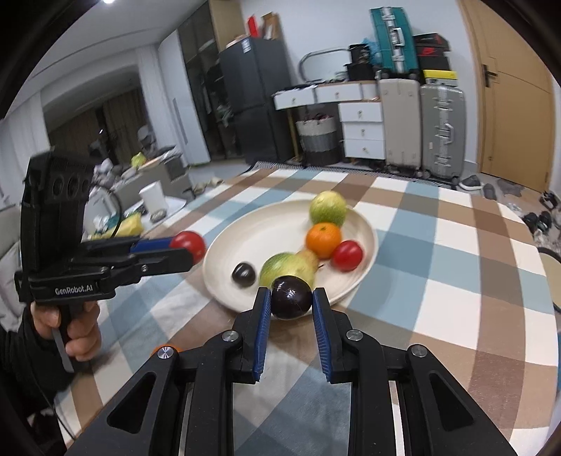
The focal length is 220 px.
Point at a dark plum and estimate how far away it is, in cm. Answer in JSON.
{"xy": [290, 298], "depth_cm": 11.6}
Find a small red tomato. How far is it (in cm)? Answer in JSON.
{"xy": [347, 255], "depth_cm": 20.4}
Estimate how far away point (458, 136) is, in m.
1.007
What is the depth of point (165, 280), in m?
0.266
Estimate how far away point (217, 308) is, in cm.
21.3
